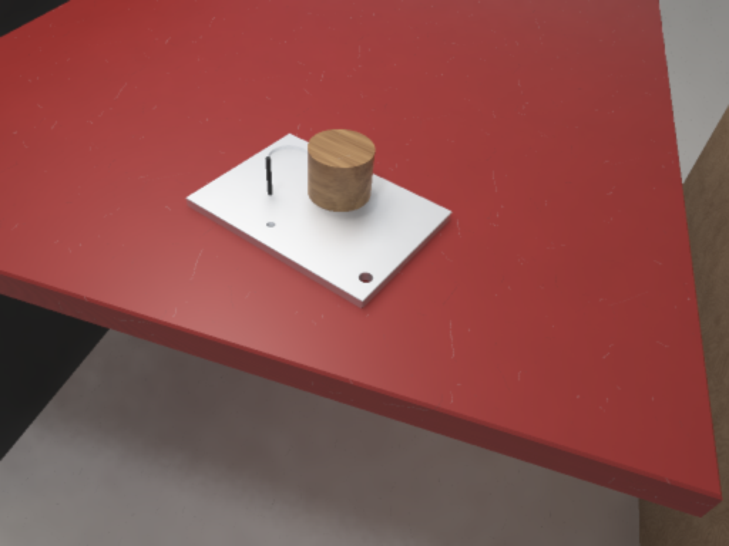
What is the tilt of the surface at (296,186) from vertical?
90 degrees
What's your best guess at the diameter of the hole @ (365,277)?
1.1 cm
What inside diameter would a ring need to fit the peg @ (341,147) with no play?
5.4 cm
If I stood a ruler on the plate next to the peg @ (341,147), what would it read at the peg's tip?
4.4 cm
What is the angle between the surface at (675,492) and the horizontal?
89 degrees
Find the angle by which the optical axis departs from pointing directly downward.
44 degrees
